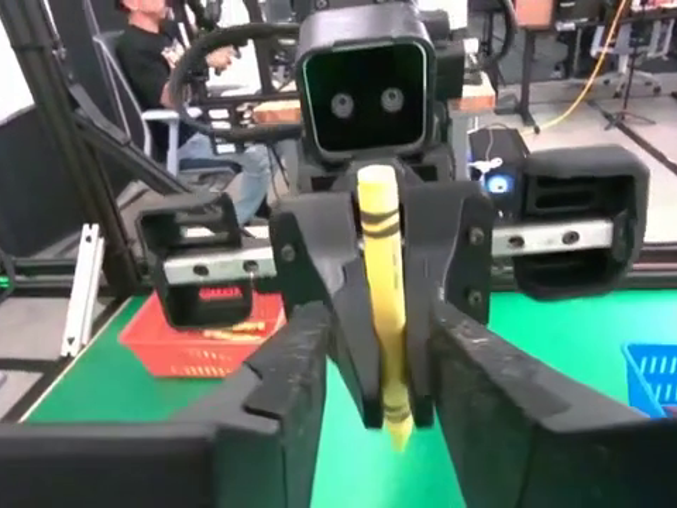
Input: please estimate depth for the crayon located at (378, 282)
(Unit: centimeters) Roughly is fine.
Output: It's 11 centimeters away.
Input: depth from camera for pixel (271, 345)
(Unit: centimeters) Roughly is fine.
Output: Maybe 8 centimeters.
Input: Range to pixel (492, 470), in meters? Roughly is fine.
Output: Around 0.07 meters.
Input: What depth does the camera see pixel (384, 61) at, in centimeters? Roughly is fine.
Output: Close to 16 centimeters.
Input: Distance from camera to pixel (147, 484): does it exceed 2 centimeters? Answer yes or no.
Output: Yes.
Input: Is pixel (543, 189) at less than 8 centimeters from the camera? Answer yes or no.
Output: No.
